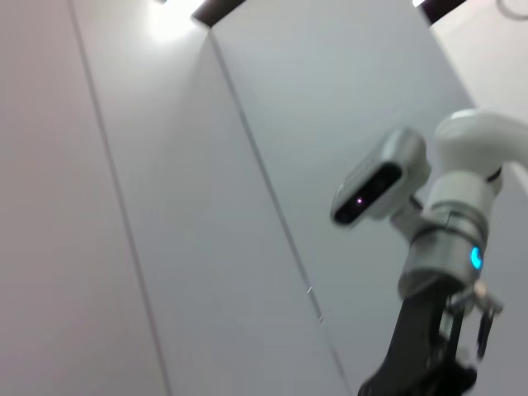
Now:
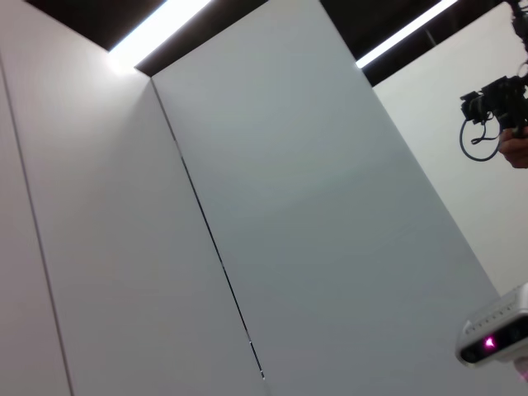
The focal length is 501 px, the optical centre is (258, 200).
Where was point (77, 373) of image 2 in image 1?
[153, 320]
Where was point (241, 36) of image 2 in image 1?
out of view
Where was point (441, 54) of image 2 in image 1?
out of view
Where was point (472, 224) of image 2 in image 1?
out of view
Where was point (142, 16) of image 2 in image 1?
out of view
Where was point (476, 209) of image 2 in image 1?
out of view
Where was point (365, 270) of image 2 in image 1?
hidden
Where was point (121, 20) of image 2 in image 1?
out of view
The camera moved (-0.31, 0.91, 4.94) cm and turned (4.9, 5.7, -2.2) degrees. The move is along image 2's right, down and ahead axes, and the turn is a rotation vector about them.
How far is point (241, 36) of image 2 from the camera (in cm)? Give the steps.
In image 1: out of view, so can't triangulate
Depth by eye ≈ 110.2 cm
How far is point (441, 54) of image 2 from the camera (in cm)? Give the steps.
In image 1: out of view, so can't triangulate
Depth by eye ≈ 310.0 cm
